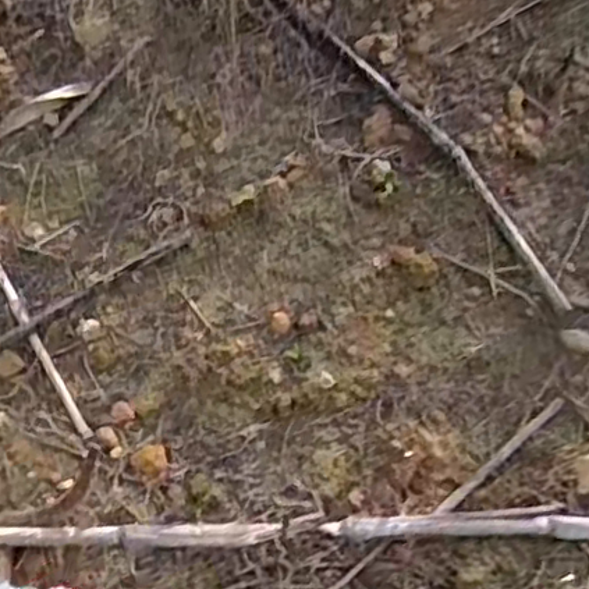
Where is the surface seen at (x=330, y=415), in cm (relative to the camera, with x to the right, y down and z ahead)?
(3.6, 12.2, 84.7)

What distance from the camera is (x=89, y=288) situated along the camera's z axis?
0.87m

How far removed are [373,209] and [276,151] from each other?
0.422 feet

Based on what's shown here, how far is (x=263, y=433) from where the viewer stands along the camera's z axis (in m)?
0.84

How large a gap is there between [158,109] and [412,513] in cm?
51.3

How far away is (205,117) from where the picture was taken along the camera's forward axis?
0.94 metres

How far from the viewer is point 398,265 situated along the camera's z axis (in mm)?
876

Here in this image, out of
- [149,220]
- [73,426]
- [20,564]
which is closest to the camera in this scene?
[20,564]

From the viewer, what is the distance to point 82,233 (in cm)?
91.2

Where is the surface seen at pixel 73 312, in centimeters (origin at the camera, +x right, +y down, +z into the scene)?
(-23.2, 1.9, 86.7)

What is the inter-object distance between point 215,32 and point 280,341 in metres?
0.36

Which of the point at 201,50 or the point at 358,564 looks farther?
the point at 201,50

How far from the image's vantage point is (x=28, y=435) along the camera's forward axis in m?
0.82

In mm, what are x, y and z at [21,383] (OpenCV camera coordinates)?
(-281, 92, 846)

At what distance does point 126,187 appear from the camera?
3.044ft

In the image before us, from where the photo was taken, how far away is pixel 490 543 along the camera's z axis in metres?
0.79

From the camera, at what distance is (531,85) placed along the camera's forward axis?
92.3 centimetres

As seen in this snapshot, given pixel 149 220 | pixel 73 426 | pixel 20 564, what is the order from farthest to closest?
pixel 149 220, pixel 73 426, pixel 20 564

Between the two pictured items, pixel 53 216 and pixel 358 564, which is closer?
pixel 358 564

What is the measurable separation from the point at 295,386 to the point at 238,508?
0.439 ft

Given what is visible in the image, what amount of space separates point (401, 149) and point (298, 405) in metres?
0.30

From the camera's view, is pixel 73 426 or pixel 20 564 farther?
pixel 73 426

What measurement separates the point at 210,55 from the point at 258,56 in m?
0.05
